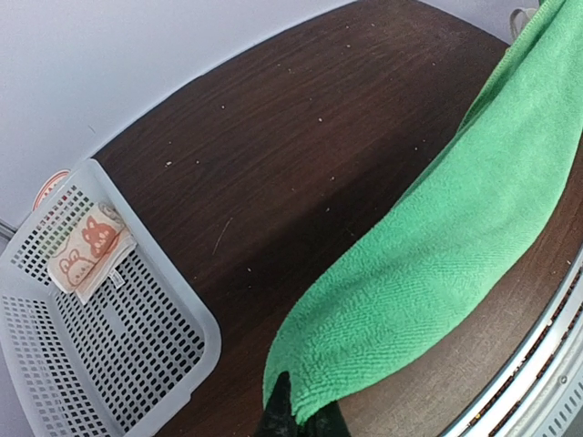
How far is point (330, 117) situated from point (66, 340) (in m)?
0.528

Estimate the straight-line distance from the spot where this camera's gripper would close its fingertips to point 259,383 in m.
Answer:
0.244

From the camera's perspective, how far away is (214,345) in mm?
227

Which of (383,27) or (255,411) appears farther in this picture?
(383,27)

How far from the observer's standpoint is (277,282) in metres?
0.351

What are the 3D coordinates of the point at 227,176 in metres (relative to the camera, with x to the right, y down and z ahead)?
(-0.103, -0.074, 0.429)

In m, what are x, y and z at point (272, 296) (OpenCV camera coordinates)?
(-0.030, 0.078, 0.345)

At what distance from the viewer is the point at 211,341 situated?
0.228 metres

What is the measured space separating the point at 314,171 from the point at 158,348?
30.5 cm

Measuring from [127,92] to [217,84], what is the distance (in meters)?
0.185

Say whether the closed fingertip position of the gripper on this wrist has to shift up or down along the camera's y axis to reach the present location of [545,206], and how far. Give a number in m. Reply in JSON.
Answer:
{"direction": "up", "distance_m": 0.067}

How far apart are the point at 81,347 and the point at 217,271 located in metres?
0.240

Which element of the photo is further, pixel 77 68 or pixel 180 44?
pixel 180 44

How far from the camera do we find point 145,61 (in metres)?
0.482

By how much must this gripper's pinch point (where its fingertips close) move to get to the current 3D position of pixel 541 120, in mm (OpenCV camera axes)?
(179, -133, 76)

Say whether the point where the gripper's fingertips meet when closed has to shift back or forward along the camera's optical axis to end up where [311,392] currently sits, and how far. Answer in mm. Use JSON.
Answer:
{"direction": "back", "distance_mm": 18}

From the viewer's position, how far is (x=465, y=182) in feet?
0.516

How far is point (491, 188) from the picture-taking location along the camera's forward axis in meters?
0.158

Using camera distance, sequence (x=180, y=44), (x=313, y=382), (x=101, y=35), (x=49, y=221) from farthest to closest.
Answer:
(x=180, y=44) → (x=101, y=35) → (x=49, y=221) → (x=313, y=382)

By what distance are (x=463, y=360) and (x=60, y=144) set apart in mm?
749

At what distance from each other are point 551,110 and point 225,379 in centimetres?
40.6

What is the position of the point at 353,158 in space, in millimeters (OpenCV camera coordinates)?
(76, -95, 412)

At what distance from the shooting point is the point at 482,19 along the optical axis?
56.2 cm

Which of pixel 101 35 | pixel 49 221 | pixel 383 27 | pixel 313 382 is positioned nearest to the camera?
pixel 313 382

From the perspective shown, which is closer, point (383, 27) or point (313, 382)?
point (313, 382)

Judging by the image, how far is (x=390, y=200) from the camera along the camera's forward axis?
37.7 centimetres

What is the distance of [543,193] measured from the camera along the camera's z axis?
0.522 ft
